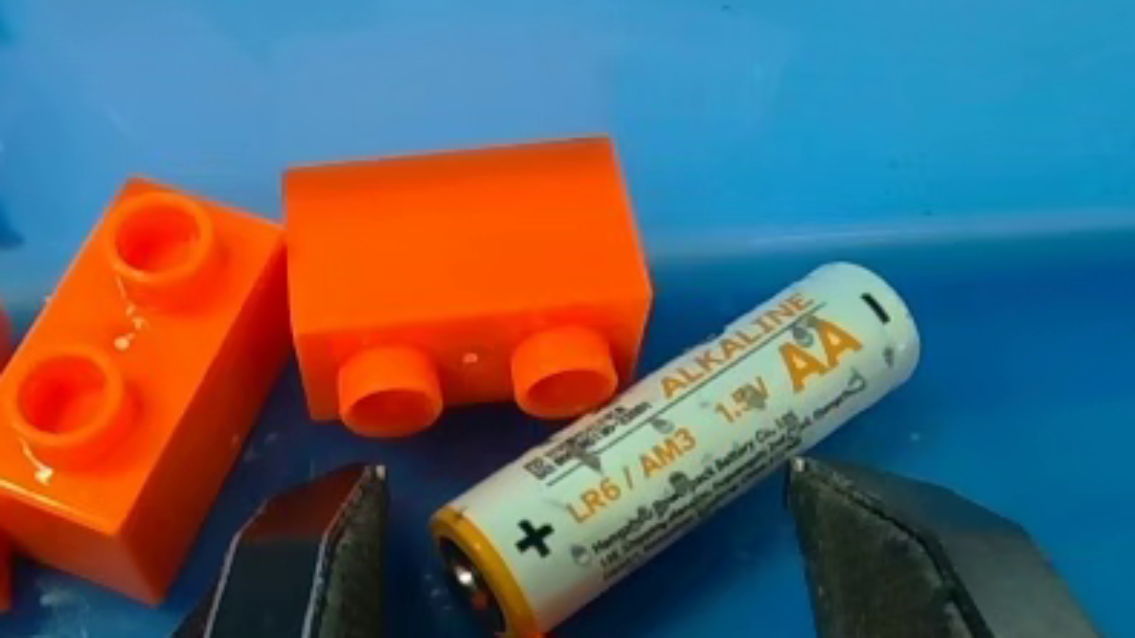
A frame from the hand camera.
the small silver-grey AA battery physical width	1.3 cm
